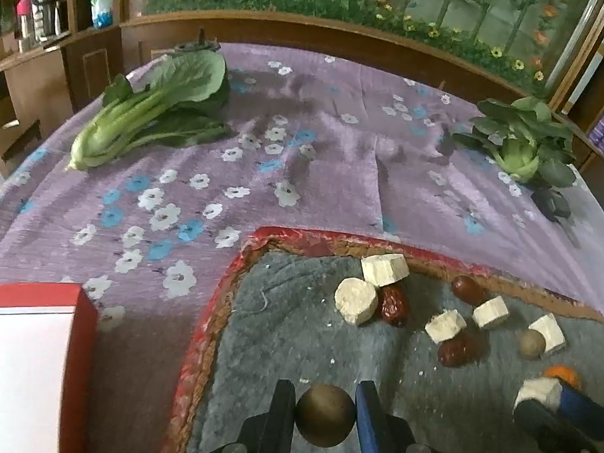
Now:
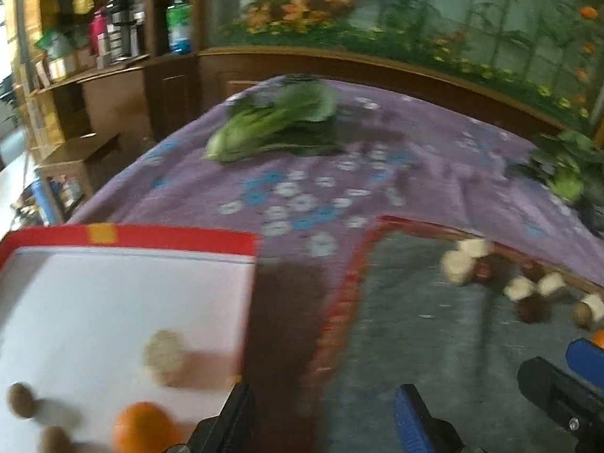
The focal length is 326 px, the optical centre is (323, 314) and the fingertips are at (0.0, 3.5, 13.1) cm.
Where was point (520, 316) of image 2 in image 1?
[443, 359]
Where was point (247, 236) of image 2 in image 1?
[74, 286]
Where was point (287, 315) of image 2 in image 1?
[130, 394]
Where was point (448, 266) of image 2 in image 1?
[341, 301]
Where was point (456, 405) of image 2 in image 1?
out of view
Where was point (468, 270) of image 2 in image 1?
[370, 307]
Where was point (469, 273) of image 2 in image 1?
[371, 310]
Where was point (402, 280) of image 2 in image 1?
[274, 330]
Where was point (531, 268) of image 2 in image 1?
[464, 287]
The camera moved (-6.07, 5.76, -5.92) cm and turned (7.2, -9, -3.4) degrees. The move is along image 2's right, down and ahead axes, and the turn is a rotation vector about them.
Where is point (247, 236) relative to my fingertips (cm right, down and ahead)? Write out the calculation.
Match in image 1: (74, 286)
Lens distortion: too large to triangulate
Depth ≈ 22.9 cm
Right of the camera ≈ -5.5 cm
Down from the camera ≈ -5.7 cm
From the fingertips = (right, down, depth) − fingertips = (-5.5, -5.7, 22.9) − (0.0, 3.5, 13.1) = (-5.5, -9.2, 9.8) cm
Would closing now pinch that exact spot? no
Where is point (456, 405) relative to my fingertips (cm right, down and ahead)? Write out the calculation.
Match in image 1: out of view, so can't triangulate
Depth ≈ 18.9 cm
Right of the camera ≈ 8.5 cm
Down from the camera ≈ 5.8 cm
From the fingertips = (right, down, depth) − fingertips = (8.5, 5.8, 18.9) − (0.0, 3.5, 13.1) = (8.5, 2.3, 5.8) cm
Would closing now pinch that exact spot? no
